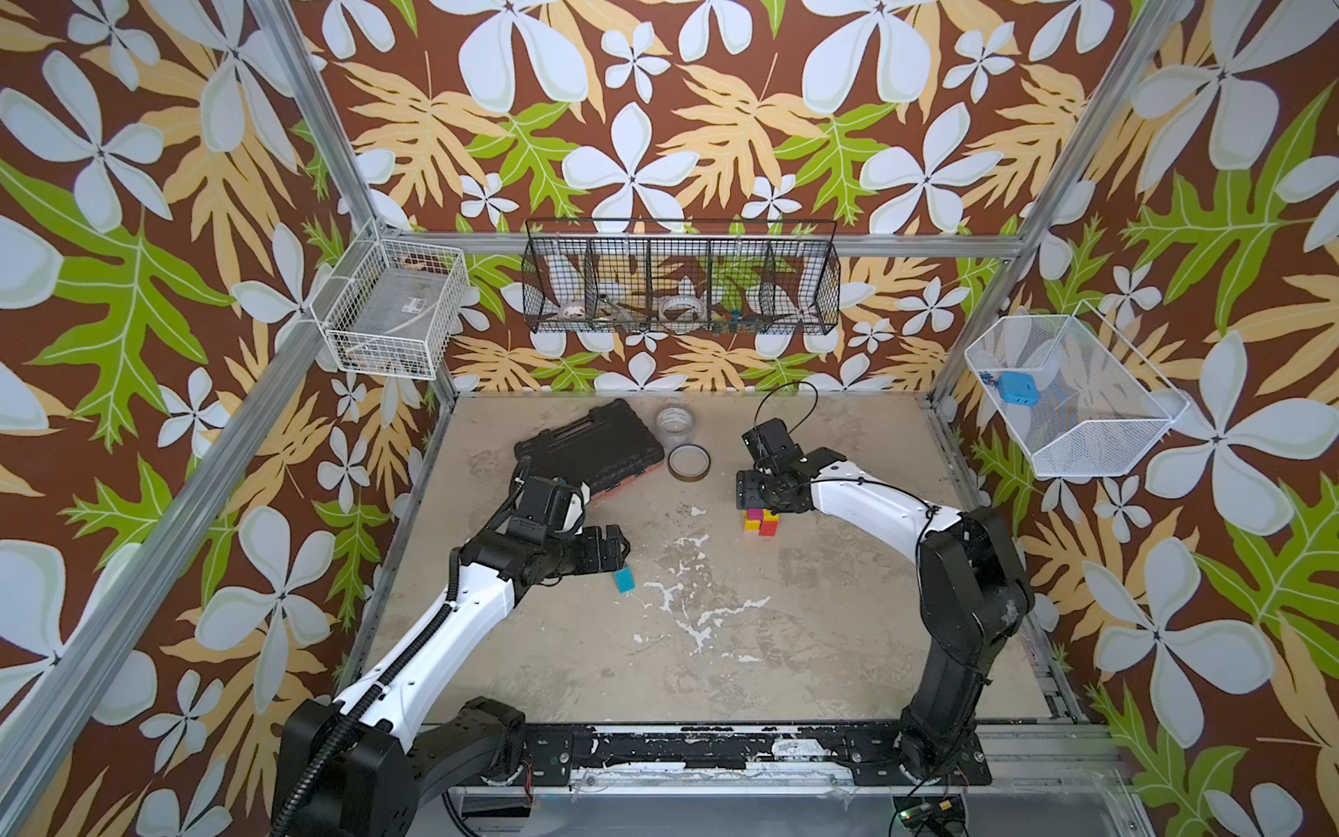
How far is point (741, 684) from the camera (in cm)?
82.3
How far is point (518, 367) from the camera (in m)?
1.205
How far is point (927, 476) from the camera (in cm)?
108.6
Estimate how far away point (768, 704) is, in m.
0.808
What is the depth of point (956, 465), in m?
1.147
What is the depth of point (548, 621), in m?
0.887
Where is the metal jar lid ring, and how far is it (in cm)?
(685, 458), 110.5 cm
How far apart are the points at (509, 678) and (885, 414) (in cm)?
97.8
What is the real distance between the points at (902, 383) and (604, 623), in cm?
90.0
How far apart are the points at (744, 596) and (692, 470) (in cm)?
28.8
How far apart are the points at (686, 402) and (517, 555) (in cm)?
72.1
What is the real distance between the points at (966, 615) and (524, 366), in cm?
101.0
